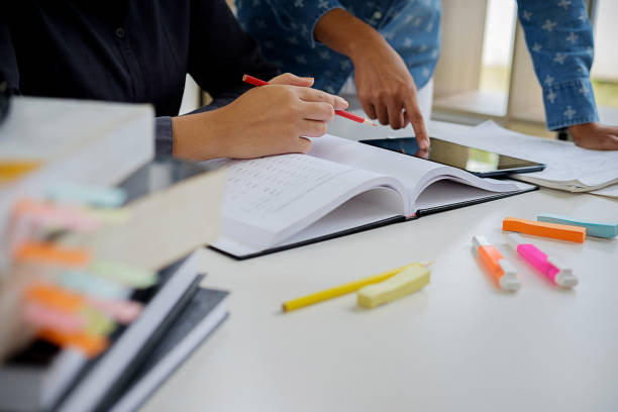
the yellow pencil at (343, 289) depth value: 74.8 cm
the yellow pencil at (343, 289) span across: 0.8 cm
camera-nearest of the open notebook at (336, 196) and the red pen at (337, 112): the open notebook
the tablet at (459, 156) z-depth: 109.7 cm
